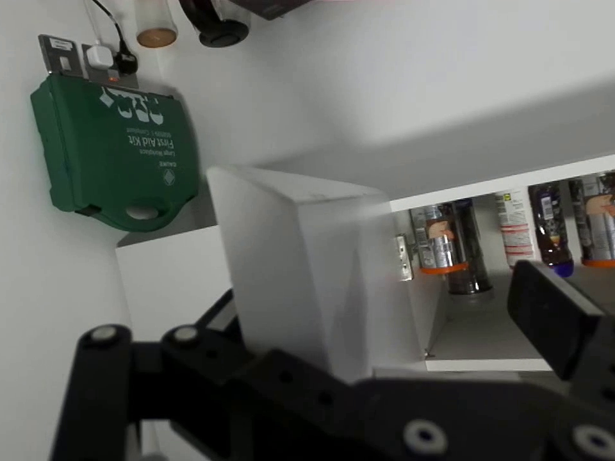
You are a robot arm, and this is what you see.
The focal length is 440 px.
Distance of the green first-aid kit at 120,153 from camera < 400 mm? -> no
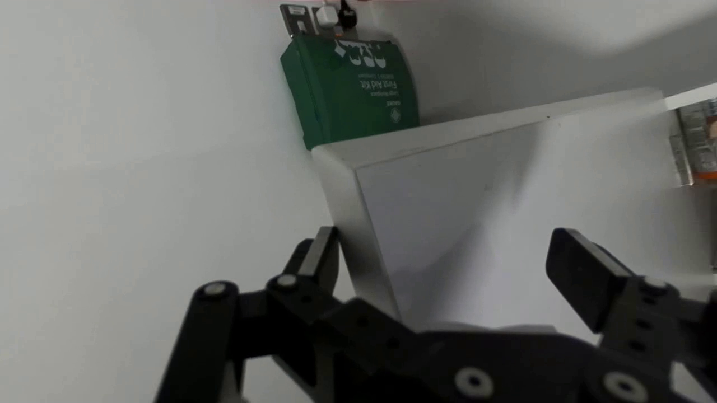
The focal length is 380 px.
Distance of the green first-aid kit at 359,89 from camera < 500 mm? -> no
